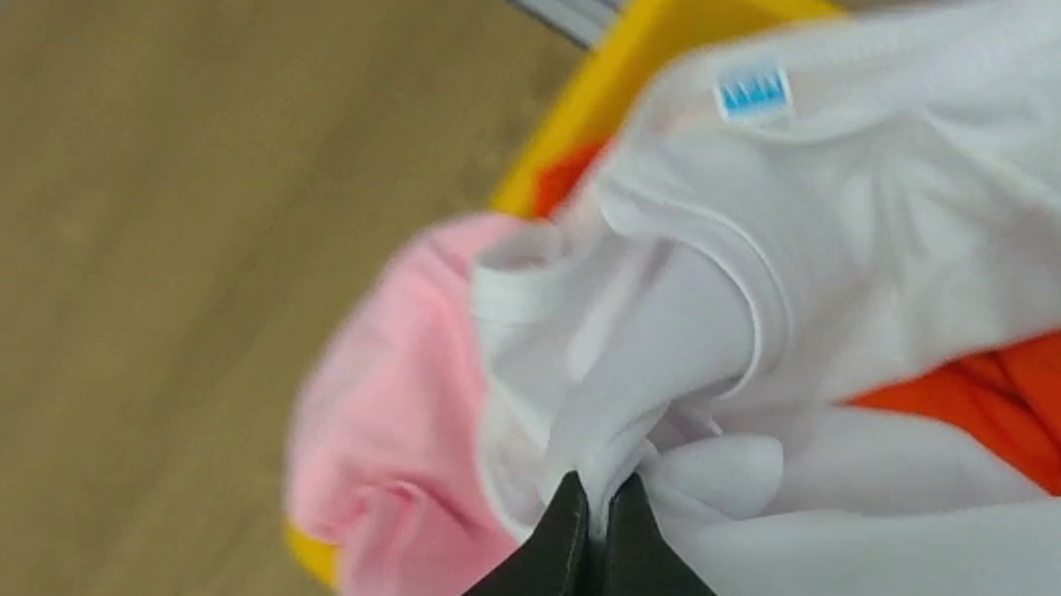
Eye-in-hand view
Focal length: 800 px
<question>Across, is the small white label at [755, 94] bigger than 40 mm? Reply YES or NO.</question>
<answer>NO.</answer>
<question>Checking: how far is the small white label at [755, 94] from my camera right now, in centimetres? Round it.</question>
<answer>19</answer>
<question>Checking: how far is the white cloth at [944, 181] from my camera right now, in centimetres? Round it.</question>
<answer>19</answer>
